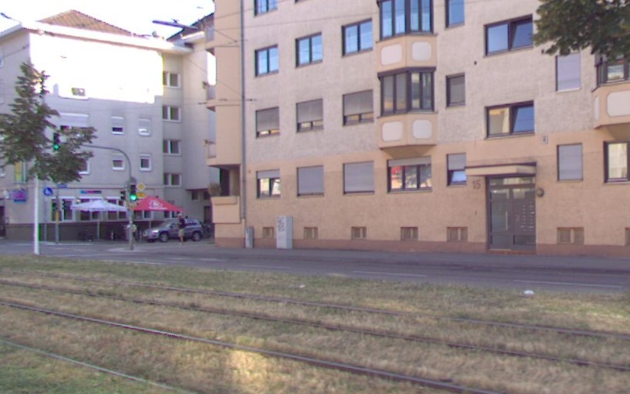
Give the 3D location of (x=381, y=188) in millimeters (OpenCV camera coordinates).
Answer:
(2614, -333, 30377)

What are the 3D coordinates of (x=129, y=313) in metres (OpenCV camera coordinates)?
(-3.01, 1.90, 13.87)

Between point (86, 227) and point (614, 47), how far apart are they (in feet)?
181

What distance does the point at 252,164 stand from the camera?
37.8m

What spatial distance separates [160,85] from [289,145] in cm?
3326

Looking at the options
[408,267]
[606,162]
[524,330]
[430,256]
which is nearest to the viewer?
[524,330]

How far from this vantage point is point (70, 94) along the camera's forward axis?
61.9 metres

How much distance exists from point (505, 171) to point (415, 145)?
3961 millimetres

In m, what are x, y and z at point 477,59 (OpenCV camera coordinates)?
(5.59, -4.61, 26.39)

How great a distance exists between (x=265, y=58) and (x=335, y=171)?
7.40 meters

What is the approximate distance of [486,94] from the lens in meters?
26.0

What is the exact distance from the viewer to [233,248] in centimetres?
3903

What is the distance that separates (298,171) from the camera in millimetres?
34791

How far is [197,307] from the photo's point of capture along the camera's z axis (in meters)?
14.7

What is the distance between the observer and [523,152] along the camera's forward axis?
24.7 m

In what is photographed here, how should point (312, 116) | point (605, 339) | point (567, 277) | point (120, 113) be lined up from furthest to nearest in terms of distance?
point (120, 113)
point (312, 116)
point (567, 277)
point (605, 339)

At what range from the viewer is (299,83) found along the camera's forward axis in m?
34.8

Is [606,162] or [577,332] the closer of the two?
[577,332]

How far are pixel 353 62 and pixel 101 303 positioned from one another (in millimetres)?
18481

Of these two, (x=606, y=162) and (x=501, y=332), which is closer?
(x=501, y=332)

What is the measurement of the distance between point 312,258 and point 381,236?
4.54 m

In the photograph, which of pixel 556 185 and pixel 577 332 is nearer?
pixel 577 332

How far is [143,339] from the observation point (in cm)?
1062
